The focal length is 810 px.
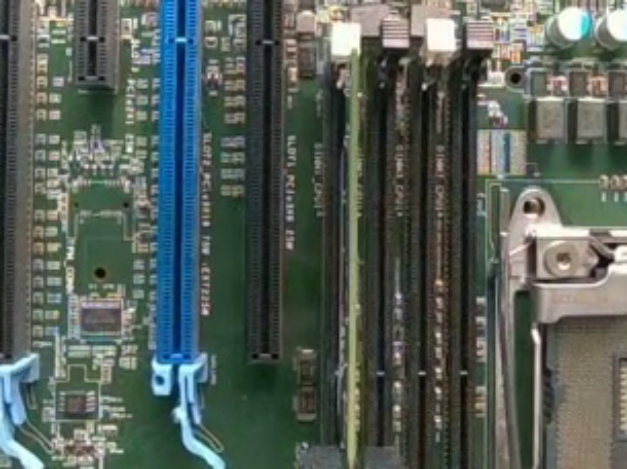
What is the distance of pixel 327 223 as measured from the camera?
201mm

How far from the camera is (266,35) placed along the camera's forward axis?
19.3 cm

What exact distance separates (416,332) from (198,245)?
5.7 centimetres

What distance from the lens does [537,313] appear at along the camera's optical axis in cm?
20.0

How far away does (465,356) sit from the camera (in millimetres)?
203

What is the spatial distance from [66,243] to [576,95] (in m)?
0.133

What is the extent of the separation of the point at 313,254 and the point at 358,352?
0.026m

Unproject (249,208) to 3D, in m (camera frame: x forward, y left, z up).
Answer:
(0.197, 0.015, 0.006)

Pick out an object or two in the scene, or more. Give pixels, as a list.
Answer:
- ram there [354, 284]

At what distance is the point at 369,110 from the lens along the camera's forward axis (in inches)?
7.84

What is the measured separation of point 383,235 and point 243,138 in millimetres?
42

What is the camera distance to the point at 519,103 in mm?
204

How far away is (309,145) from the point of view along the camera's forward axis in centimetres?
20.2

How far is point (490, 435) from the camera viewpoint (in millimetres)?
205

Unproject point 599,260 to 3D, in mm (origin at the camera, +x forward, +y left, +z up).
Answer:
(203, -71, -6)
